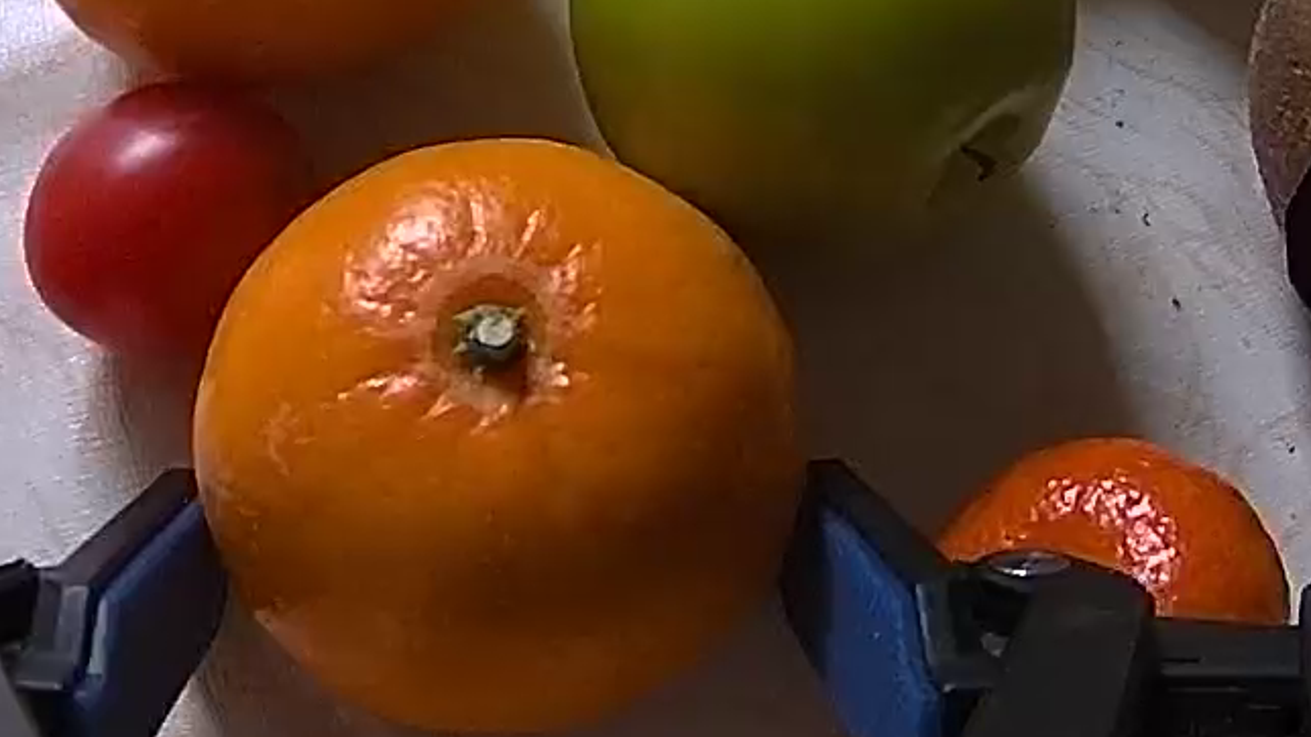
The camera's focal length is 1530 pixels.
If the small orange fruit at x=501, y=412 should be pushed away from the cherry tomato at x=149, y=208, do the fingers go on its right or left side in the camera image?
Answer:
left
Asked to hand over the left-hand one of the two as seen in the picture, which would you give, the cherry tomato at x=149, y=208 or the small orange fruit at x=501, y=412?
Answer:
the cherry tomato
